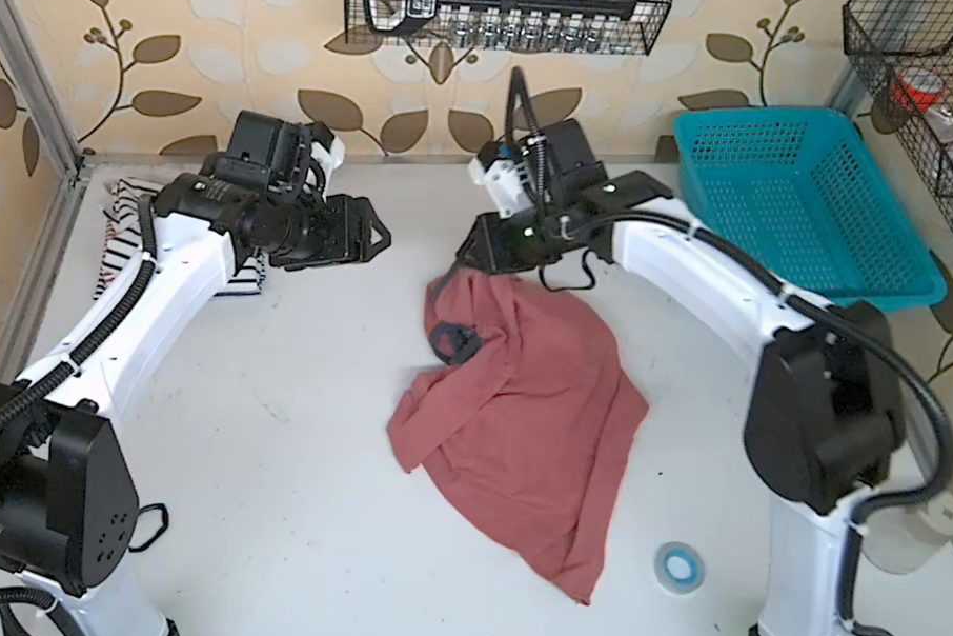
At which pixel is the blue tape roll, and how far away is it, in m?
(678, 564), 0.843 m
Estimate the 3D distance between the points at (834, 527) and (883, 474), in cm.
5.1
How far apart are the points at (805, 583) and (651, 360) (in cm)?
41.2
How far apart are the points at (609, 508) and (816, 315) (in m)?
0.427
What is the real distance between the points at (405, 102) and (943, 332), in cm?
77.6
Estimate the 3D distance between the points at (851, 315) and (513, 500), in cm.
46.8
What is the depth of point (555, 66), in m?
1.136
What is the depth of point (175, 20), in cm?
106.9
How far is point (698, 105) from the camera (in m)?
1.177
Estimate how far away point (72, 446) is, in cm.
44.6
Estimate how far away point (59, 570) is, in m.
0.472
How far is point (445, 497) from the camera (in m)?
0.889
